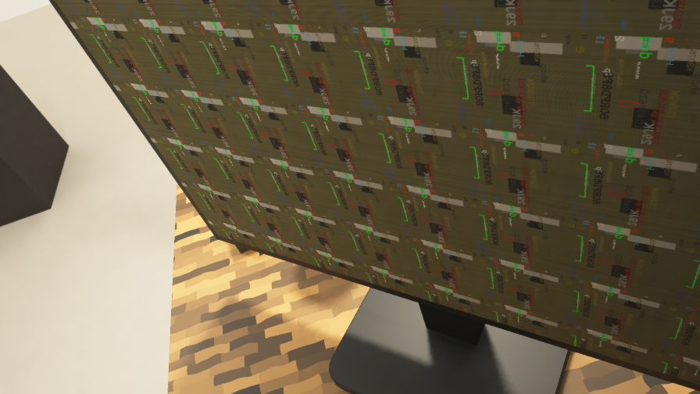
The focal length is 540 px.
How far is the point at (598, 347) from where the picture was taken (m)? Return JSON.
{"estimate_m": 0.414}
What's the 3D distance the point at (34, 191) to the point at (302, 262) (m)? Return JSON.
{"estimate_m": 2.401}
If I'm looking through this camera, how far away is the point at (580, 320) (m)? Return JSON.
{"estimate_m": 0.397}
how far between the point at (571, 115) and the point at (163, 205)
Report lengths in m. Return JSON.
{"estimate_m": 2.307}
